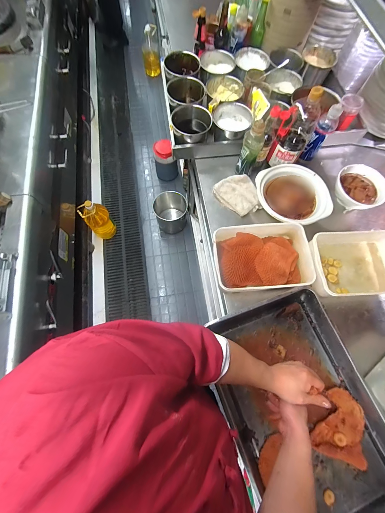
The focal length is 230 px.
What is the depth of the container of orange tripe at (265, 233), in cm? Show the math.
Edge pixels: (215, 257), (312, 258)
Real size ≈ 31.9 cm
Size in the image = √((312 - 215)² + (258 - 257)²) = 97 px
Depth = focal length × real size / size in the image = 230 × 31.9 / 97 = 75.6 cm
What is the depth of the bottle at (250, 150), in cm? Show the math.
Edge pixels: (261, 119), (242, 174)
Real size ≈ 20.5 cm
Size in the image = √((261 - 242)² + (174 - 119)²) = 58 px
Depth = focal length × real size / size in the image = 230 × 20.5 / 58 = 81.3 cm
